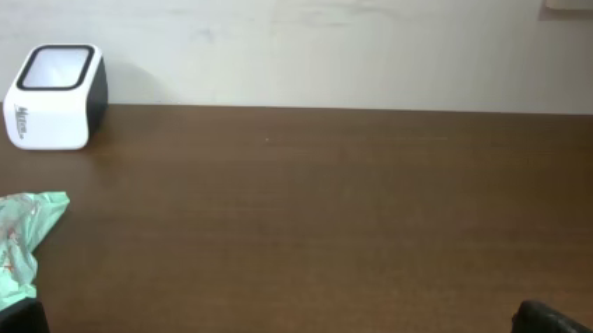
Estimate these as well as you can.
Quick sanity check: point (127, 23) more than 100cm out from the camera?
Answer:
nope
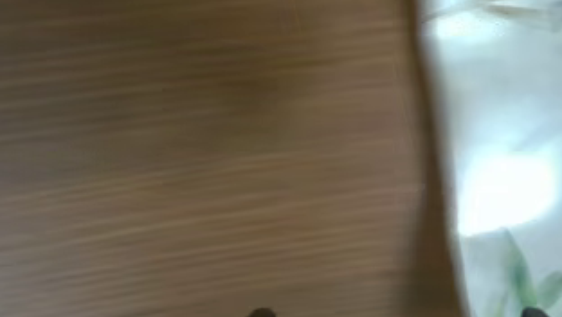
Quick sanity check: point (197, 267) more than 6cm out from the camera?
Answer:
yep
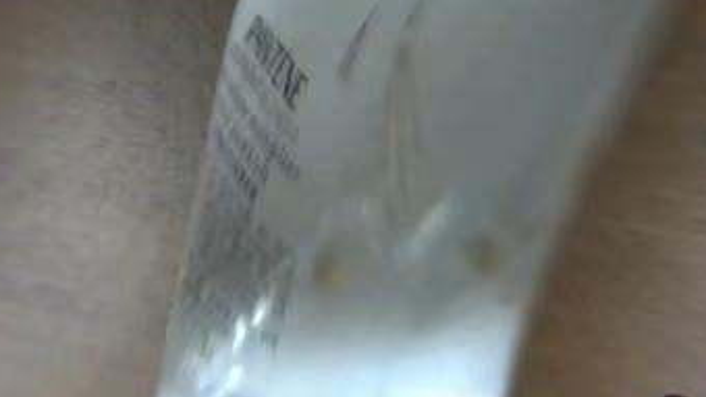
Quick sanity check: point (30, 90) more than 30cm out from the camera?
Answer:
nope
